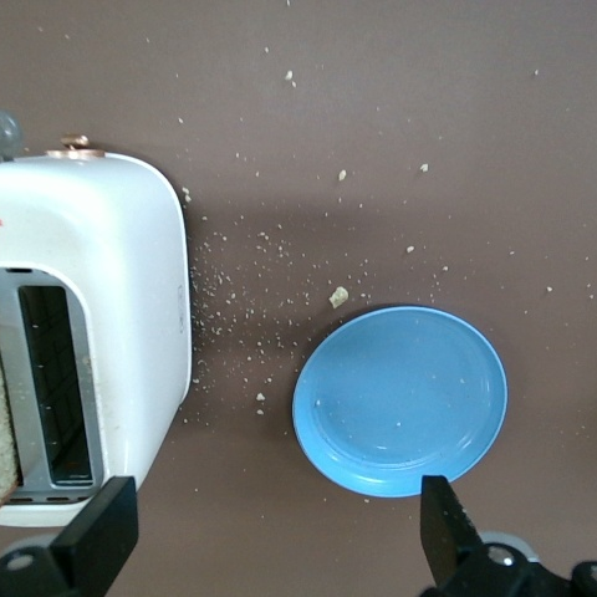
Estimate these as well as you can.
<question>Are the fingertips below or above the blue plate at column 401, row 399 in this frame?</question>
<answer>The fingertips appear below the blue plate at column 401, row 399 in the frame.</answer>
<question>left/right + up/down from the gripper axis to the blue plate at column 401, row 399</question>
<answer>To center the blue plate at column 401, row 399 on the tool axis, the gripper moves 0.096 m right and 0.056 m down.</answer>
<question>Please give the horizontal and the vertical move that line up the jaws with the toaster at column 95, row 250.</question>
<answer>The sideways and vertical offset from the gripper's axis to the toaster at column 95, row 250 is 0.103 m left and 0.082 m up.</answer>
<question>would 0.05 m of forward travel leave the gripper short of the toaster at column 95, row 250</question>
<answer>Yes.</answer>
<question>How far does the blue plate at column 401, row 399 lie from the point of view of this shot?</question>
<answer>Seen from the camera, the blue plate at column 401, row 399 lies at a depth of 0.462 m.</answer>
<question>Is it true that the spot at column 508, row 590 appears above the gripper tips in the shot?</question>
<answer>No.</answer>
